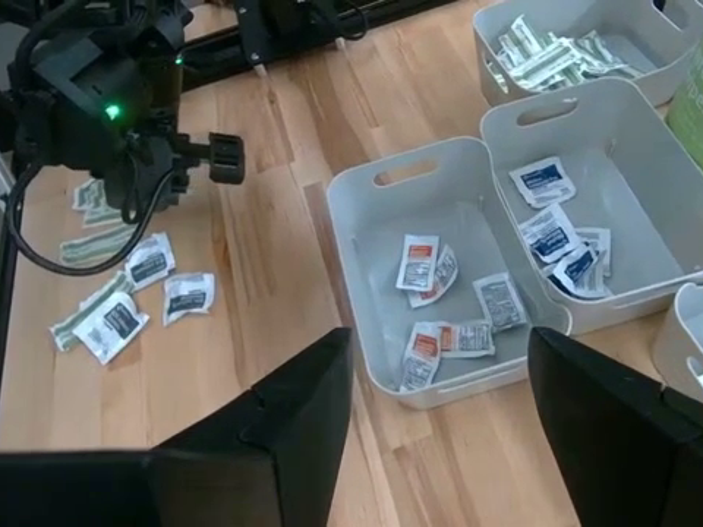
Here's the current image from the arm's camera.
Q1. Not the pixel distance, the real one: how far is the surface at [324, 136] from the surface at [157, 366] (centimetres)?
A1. 29.1 cm.

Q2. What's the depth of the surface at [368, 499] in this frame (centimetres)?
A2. 34.4 cm.

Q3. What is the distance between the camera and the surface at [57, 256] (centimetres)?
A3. 53.4 cm.

